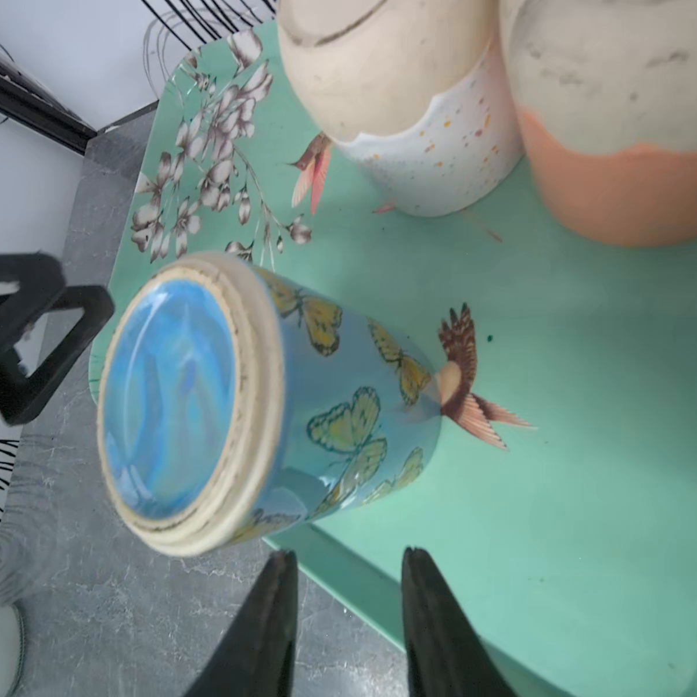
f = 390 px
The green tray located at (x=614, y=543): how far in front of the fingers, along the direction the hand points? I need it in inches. 1.4 inches
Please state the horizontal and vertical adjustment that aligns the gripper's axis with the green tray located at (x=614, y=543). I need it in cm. right by 9.5 centimetres, then down by 3.4 centimetres
